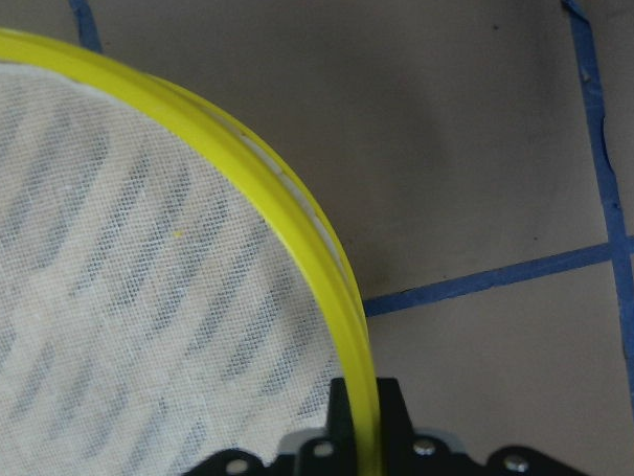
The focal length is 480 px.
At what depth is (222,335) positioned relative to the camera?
6.51 inches

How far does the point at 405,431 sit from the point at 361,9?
0.198 meters

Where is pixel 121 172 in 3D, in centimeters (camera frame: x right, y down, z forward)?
(-6.3, -2.1, 15.7)

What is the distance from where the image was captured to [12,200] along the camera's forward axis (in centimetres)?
16.5

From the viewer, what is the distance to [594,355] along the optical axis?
26.2 cm

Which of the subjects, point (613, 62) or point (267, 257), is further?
point (613, 62)

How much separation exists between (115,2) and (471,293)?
9.19 inches

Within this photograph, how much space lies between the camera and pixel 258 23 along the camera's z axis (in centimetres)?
23.8

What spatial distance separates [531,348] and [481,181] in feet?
0.316

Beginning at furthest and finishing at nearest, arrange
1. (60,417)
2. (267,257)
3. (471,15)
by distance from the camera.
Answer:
(471,15)
(60,417)
(267,257)

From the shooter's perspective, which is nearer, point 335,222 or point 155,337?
point 155,337

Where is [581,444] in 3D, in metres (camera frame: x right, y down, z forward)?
(0.149, 0.117, 0.270)

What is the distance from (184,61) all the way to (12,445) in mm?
182

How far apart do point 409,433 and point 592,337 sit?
19.0 cm

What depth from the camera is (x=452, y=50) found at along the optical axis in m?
0.239

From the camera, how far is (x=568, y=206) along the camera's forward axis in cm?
25.0

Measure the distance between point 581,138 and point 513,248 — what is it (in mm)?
66

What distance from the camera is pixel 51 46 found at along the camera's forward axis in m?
0.107

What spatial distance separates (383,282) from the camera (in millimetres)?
257

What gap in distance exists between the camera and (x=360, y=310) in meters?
0.146

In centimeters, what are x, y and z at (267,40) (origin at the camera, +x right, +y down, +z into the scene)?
(-2.5, -9.8, 23.9)

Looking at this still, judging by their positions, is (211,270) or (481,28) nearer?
(211,270)

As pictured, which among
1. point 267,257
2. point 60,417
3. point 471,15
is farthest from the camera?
point 471,15
